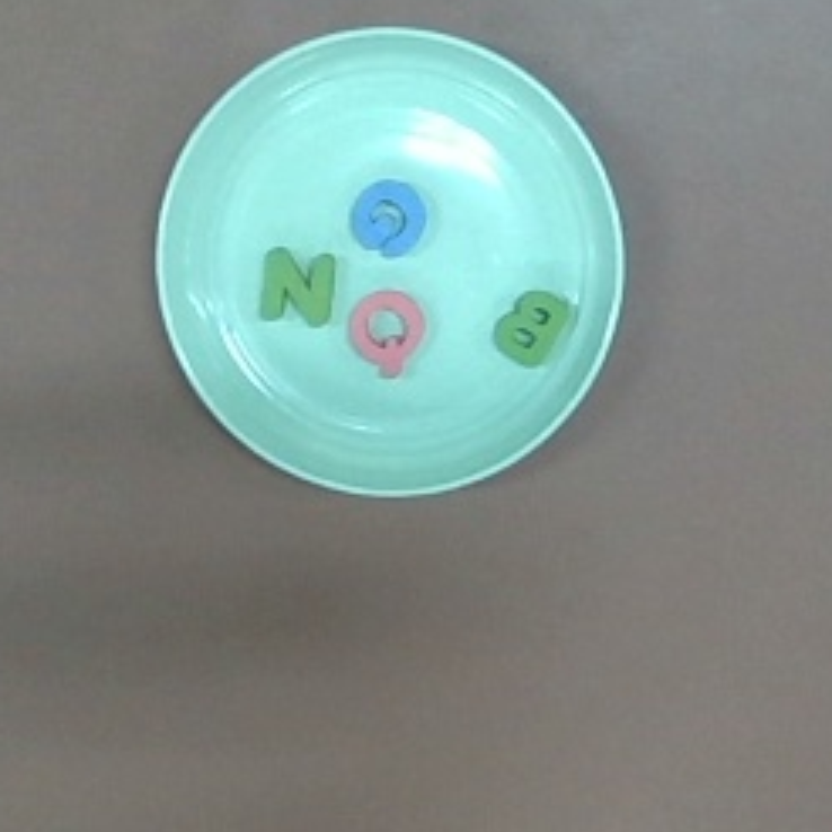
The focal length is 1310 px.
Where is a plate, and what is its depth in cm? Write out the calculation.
Position in the image: (390, 255)
Edge pixels: (224, 96), (557, 428)
Size in the image = sqrt((557 - 224)**2 + (428 - 96)**2) = 470 px
Actual size ~ 19.9 cm
Distance from the camera = focal length * actual size / size in the image = 1310 * 19.9 / 470 = 55.5 cm
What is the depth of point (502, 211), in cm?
57.2
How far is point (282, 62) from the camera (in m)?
0.540
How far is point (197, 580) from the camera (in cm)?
60.9
